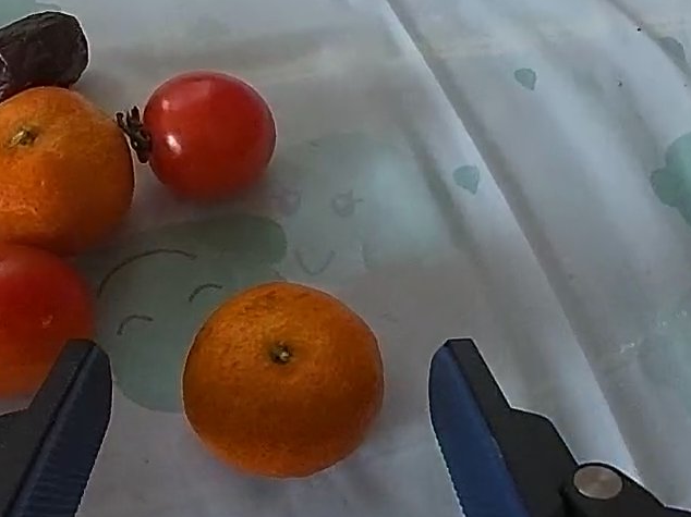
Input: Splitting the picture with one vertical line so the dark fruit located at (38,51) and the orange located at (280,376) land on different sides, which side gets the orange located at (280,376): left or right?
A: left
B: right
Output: B
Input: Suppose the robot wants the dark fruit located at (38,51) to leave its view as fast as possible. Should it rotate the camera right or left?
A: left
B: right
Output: B
